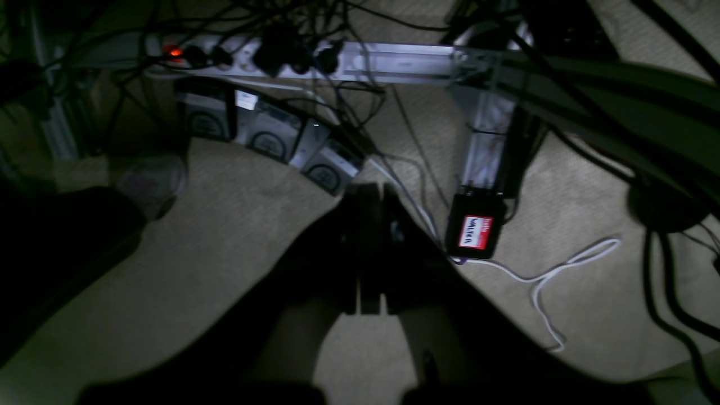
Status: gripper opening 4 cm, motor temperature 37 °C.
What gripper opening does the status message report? The reported gripper opening is 4 cm.
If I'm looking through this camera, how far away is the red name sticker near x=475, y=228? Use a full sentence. Looking through the camera, the red name sticker near x=475, y=228 is about 24 in away.
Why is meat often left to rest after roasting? Resting helps the meat keep its juices when it is cut.
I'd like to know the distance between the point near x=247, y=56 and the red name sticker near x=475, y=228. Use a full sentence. As the crow flies, the point near x=247, y=56 to the red name sticker near x=475, y=228 is 20 in.
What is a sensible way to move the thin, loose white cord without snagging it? Lift it gently, avoiding tangles
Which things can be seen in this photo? There are metal rails, black and white cables, several dark box-shaped devices, a small red light and a black block with a red and white label.
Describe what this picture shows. A dim view looks past a dark gripper at a metal frame with tangled cables and small dark devices over a plain grey-brown surface.
